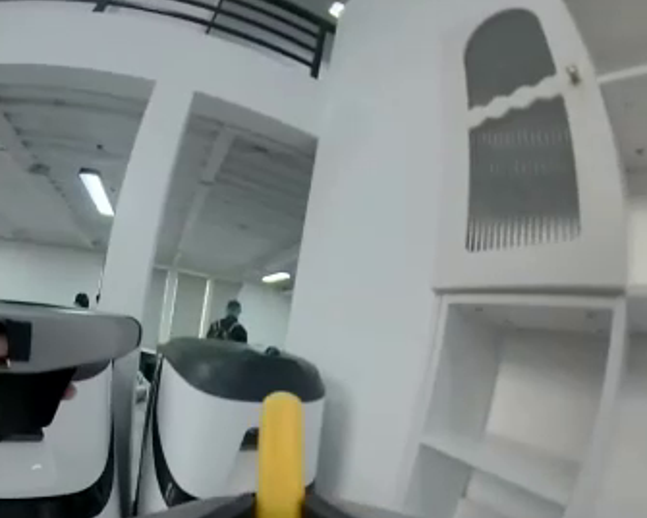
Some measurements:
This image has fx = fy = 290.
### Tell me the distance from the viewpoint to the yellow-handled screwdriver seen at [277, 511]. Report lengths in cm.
7.6 centimeters.

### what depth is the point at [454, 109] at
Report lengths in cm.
58.4 centimeters.

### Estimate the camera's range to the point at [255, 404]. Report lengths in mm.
668 millimeters.

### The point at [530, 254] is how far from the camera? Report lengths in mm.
382 millimeters.

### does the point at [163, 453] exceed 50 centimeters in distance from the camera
Yes.

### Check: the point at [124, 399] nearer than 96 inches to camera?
Yes.

